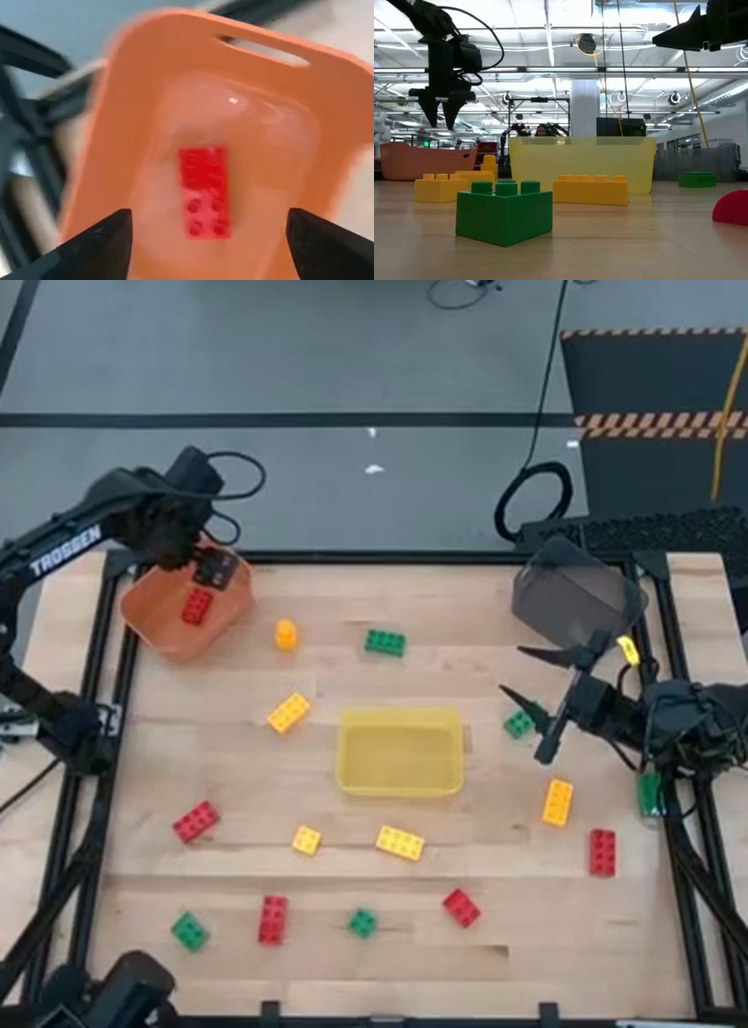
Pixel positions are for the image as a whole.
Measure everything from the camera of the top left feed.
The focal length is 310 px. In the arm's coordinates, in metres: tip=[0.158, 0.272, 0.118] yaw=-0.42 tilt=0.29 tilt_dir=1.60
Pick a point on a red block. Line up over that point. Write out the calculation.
Red block: pixel (206, 191)
Going straight down, the gripper lands at: (216, 189)
Offset right in the image ≈ -0.007 m
Offset up in the image ≈ -0.002 m
Image right, in the arm's axes = (cos(yaw), sin(yaw)) = (cos(-0.42), sin(-0.42)) = (0.913, -0.408)
Image up, in the arm's axes = (-sin(yaw), cos(yaw)) = (0.408, 0.913)
Move = offset right * image right + offset up * image up = -0.007 * (0.913, -0.408) + (-0.002) * (0.408, 0.913) = (-0.007, 0.001) m
Target = tip + move = (0.158, 0.272) + (-0.007, 0.001) = (0.151, 0.273) m
Distance to move = sqrt((-0.007)^2 + 0.001^2) = 0.007 m
Already lined up (within 0.02 m)? 0.007 < 0.02, so yes
